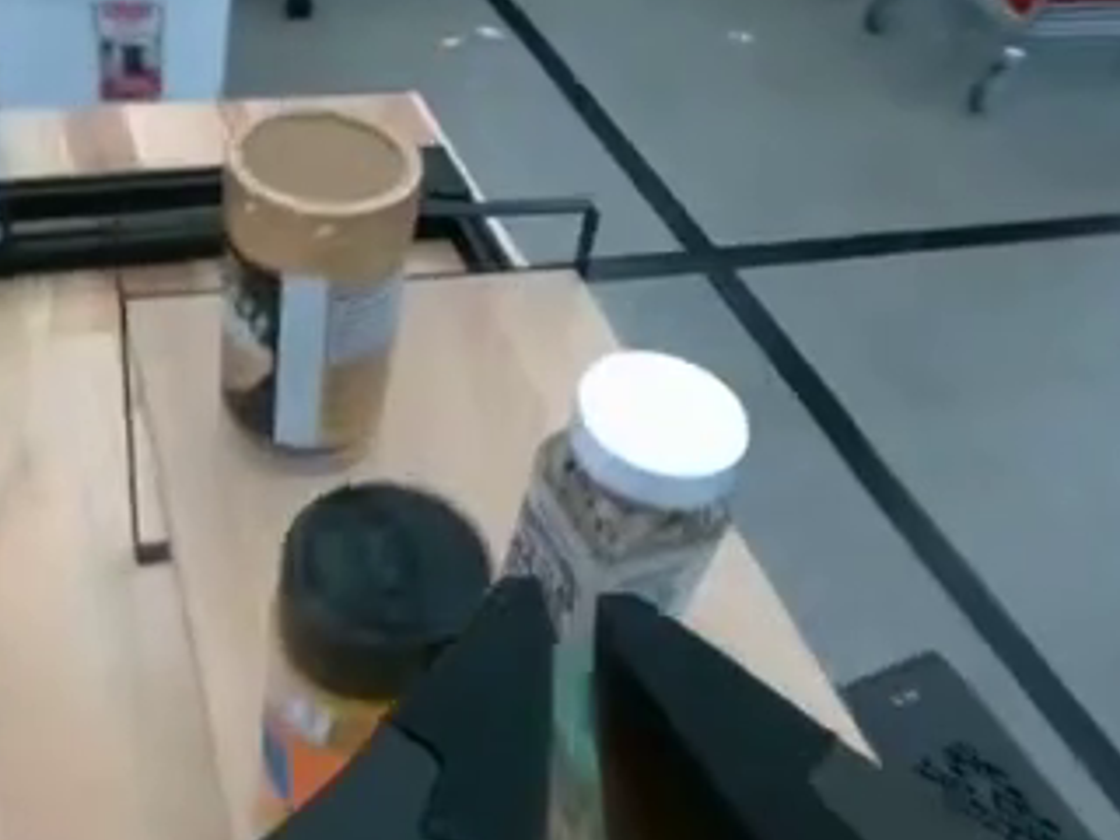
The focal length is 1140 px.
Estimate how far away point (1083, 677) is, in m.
1.593
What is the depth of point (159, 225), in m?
0.699
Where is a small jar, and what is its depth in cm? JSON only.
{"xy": [386, 568], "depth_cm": 23.4}
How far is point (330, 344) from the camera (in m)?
0.353
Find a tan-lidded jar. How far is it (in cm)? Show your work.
Pixel: (316, 183)
Opposite edges: (296, 448), (329, 113)
Apparent size = √((329 - 296)² + (448 - 113)²) = 337 px
True size ≈ 10.8 cm
Depth = focal length × true size / apparent size = 1140 × 10.8 / 337 = 36.5 cm
